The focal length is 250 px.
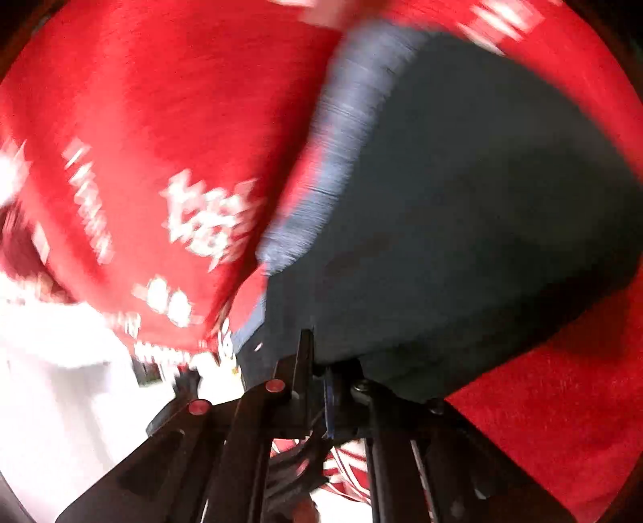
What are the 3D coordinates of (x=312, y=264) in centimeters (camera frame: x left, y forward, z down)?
(0.4, 24.1, -0.9)

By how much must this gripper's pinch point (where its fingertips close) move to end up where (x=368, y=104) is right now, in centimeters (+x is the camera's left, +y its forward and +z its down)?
(-3.8, 2.1, -16.3)

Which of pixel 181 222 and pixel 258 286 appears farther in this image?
pixel 258 286

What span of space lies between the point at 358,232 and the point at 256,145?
13.8 cm

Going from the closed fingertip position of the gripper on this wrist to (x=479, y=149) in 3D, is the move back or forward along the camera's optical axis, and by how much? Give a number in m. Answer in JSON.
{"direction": "back", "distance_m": 0.032}

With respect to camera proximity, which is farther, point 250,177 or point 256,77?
point 250,177

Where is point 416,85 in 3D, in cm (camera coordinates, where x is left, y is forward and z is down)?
(-6.5, 11.7, -12.3)

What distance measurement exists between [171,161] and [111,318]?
2.699 feet

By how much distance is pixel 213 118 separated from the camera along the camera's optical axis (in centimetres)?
18.8

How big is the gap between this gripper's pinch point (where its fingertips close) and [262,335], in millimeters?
280

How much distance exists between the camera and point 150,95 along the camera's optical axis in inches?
6.00

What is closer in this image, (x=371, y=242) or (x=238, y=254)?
(x=371, y=242)

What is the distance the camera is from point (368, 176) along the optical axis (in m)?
0.17

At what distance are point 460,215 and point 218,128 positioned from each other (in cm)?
22.2

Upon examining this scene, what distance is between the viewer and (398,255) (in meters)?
0.16

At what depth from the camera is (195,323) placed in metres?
0.65

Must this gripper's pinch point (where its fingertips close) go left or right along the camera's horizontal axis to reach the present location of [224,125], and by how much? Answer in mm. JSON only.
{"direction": "left", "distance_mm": 90}

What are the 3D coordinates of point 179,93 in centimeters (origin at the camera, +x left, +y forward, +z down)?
(12.8, 15.8, -16.9)

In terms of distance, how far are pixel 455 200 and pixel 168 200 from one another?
1.066ft

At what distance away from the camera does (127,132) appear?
18.2cm

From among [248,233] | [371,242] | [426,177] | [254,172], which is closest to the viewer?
[426,177]

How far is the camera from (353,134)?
0.557ft

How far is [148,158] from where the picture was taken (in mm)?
218

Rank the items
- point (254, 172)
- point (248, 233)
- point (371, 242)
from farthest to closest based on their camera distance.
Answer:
point (248, 233) > point (254, 172) > point (371, 242)

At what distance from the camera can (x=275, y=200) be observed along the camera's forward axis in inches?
12.32

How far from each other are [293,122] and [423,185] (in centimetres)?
14.7

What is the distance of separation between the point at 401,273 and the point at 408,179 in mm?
62
